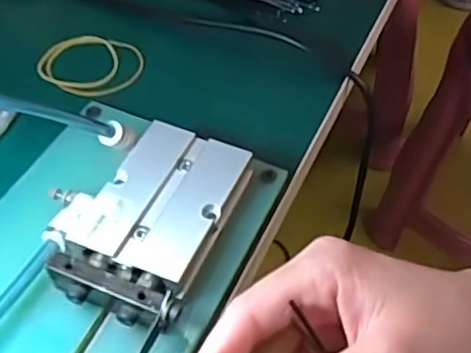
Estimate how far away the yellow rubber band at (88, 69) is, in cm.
37.3
